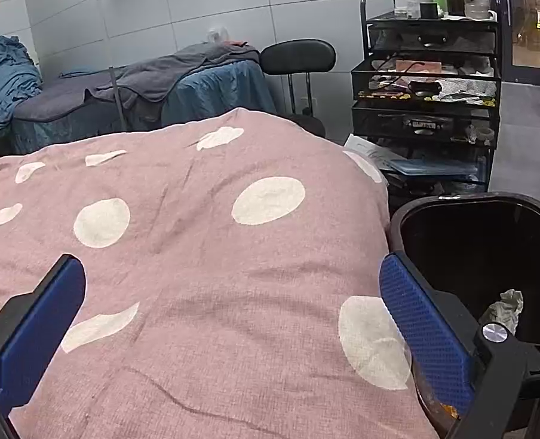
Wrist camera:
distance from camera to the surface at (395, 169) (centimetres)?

Roughly 79.2 cm.

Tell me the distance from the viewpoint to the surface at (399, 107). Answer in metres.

Somewhere near 0.722 m.

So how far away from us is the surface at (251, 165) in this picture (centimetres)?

Roughly 39.4 cm.

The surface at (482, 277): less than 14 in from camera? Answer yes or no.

no

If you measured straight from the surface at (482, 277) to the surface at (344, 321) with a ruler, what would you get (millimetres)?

It comes to 336 mm.

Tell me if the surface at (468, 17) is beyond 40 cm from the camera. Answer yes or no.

yes

